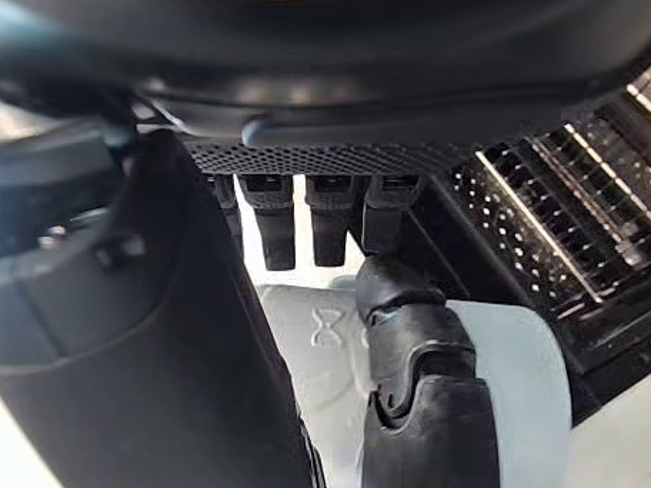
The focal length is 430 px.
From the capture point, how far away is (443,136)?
6.3 cm

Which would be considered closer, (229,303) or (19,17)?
(19,17)

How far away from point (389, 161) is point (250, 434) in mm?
54

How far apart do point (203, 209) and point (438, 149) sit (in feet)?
0.138

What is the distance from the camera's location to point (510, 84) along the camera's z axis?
0.183 ft

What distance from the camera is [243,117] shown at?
0.055 metres

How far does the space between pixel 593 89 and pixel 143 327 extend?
6.7cm

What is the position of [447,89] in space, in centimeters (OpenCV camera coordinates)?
(1.5, -2.0, 5.4)

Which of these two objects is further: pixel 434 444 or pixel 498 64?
pixel 434 444

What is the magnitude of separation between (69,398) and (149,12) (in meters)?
0.045

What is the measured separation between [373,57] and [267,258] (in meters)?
0.124

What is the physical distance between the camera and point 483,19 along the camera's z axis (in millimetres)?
46

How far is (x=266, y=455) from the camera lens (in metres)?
0.072

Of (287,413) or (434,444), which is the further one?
(434,444)

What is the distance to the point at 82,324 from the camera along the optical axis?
0.157ft

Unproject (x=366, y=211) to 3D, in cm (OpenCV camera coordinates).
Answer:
(1.4, -1.1, 14.6)

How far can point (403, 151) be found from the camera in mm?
78

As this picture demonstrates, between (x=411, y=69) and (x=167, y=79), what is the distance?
0.093 ft

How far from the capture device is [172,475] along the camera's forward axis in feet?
0.202

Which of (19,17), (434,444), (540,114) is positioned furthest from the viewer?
(434,444)

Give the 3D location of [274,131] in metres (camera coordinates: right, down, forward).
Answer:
(-0.007, -0.015, 0.057)

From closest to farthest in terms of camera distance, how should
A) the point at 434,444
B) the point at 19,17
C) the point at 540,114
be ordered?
the point at 19,17 → the point at 540,114 → the point at 434,444

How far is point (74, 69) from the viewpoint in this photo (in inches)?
1.79
